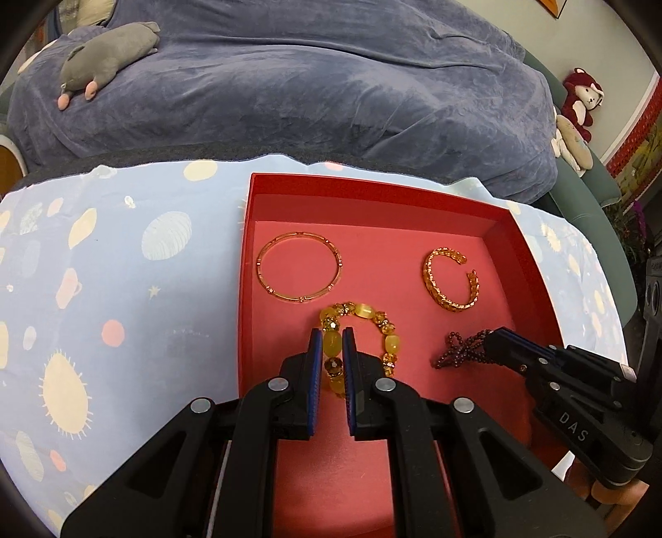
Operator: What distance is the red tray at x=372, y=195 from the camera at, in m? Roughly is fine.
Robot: 0.18 metres.
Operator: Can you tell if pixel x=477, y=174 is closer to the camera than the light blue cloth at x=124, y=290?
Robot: Nope.
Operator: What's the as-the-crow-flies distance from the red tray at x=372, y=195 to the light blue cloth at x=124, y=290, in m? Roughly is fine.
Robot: 0.20 metres.
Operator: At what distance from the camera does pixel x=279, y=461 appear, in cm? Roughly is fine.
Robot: 11 centimetres.
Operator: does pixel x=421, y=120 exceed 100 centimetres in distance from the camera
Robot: Nope.
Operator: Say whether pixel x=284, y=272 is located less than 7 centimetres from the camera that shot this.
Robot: Nope.
